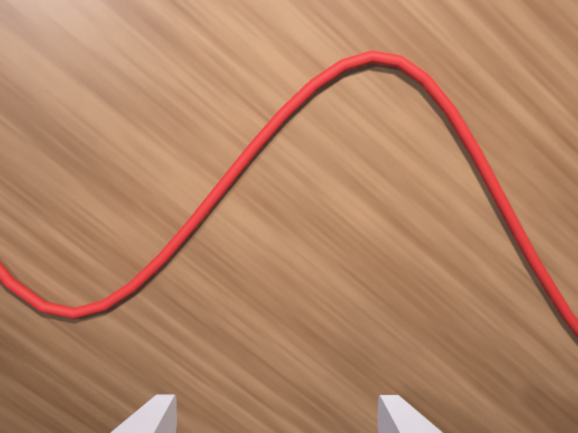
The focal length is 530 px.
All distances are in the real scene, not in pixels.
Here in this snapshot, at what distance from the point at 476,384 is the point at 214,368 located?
126 mm

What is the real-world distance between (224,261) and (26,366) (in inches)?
4.26

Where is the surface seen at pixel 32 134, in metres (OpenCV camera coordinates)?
(-0.110, -0.035, 0.228)

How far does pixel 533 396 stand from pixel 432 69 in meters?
0.164

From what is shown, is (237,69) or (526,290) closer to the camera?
(237,69)

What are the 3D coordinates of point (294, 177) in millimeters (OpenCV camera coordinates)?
(3, -17, 233)

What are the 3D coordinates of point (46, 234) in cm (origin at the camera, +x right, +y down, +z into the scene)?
(-10.9, 0.8, 23.7)

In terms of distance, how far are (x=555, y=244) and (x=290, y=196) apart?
0.123 m

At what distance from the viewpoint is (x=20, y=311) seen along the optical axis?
245 millimetres

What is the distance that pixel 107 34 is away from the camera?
219 mm

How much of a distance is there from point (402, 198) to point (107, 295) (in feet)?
0.464

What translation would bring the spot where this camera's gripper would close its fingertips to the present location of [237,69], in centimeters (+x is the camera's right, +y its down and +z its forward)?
(-1.9, -10.6, 10.2)

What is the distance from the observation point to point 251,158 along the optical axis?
0.744 ft

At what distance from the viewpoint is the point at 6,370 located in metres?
0.252

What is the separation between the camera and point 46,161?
23.0cm

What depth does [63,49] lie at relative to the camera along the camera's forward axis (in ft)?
0.723

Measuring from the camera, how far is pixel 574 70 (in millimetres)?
224

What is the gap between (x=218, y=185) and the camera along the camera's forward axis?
22.9 cm

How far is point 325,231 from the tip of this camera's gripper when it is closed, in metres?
0.125

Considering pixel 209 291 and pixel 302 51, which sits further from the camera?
pixel 209 291

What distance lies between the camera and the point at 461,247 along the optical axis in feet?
0.790

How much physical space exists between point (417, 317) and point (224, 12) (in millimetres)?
161

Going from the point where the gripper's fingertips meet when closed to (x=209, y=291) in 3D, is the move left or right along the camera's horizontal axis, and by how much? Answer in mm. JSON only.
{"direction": "left", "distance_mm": 34}

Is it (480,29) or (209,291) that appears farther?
(209,291)
